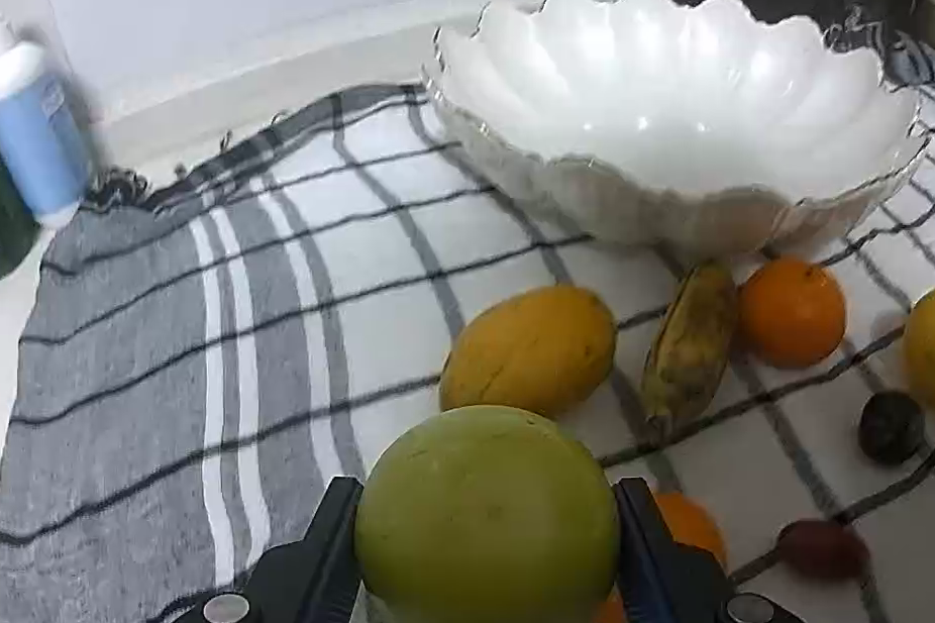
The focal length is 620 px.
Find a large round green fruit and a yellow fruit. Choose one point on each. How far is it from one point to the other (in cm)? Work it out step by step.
Large round green fruit: at (485, 530), depth ~ 8.8 cm
Yellow fruit: at (541, 347), depth ~ 21.6 cm
Difference in the image plane ~ 3.1 cm
Depth difference = 21.6 - 8.8 = 12.8 cm
Straight-line distance = sqrt(difference in the image plane**2 + depth difference**2) = sqrt(3.1**2 + 12.8**2) = 13.2 cm
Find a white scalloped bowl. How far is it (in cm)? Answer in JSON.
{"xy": [709, 129], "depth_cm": 37.0}
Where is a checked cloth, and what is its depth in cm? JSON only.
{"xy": [227, 343], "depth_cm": 27.4}
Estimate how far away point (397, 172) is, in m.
0.365
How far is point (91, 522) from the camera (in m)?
0.206
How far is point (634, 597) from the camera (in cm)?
9.2
